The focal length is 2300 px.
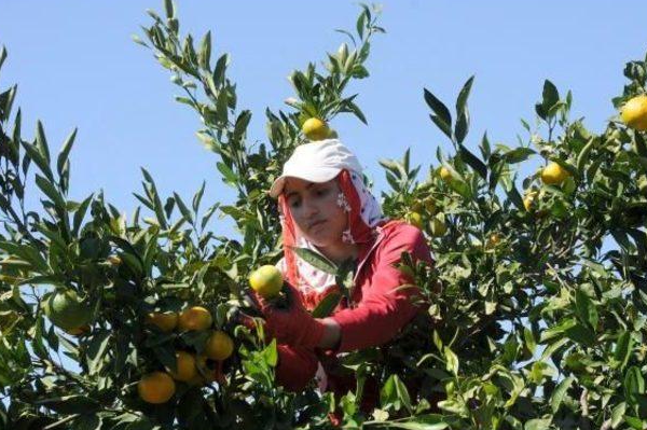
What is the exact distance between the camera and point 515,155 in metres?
4.63

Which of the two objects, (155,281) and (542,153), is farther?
(542,153)

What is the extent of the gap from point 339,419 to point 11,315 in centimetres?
68

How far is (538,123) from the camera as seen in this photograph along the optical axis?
5.12 metres

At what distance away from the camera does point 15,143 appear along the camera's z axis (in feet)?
13.6

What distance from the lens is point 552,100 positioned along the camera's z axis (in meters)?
4.88

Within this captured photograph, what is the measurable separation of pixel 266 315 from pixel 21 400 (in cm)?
49

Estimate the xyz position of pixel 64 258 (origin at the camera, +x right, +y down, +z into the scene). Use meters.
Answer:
(-0.42, 0.07, 3.70)

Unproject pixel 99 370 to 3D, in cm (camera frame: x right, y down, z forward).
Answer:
(-38, 26, 391)

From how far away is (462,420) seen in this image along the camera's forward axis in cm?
388

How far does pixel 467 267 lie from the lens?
15.3ft

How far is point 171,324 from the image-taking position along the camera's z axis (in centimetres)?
399

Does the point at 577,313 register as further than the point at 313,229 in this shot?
No

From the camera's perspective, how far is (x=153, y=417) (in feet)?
13.0

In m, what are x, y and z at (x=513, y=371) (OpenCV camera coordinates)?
(0.34, 0.28, 4.08)

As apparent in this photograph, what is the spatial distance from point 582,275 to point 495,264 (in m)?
0.18

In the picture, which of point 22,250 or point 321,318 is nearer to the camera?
point 22,250

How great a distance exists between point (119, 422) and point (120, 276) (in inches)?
11.0

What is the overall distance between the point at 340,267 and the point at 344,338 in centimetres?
44

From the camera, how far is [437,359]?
4467 mm

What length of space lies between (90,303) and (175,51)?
2.47 metres
